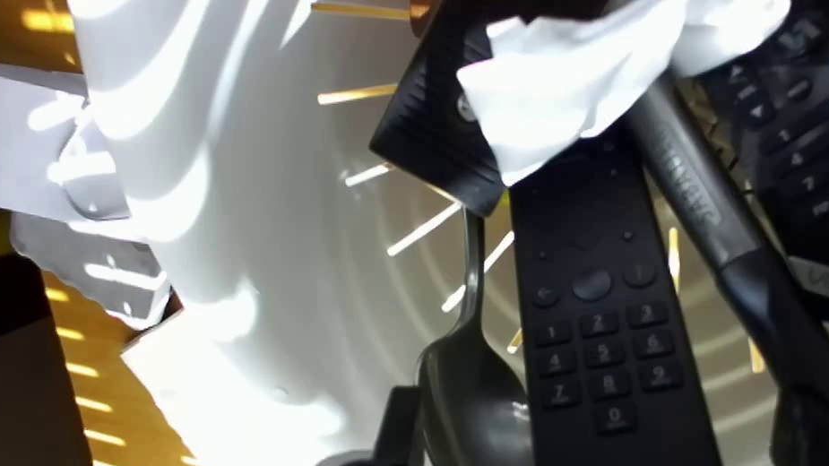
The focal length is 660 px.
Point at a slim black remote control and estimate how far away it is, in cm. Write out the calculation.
Position in the image: (628, 458)
Endpoints: (523, 333), (680, 312)
Apparent size = √((680 − 523)² + (333 − 312)²) = 158 px
Real size ≈ 3.9 cm
Distance from the camera = focal length × real size / apparent size = 660 × 3.9 / 158 = 16.3 cm
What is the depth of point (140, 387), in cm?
44.3
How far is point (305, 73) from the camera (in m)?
0.22
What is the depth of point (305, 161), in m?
0.23
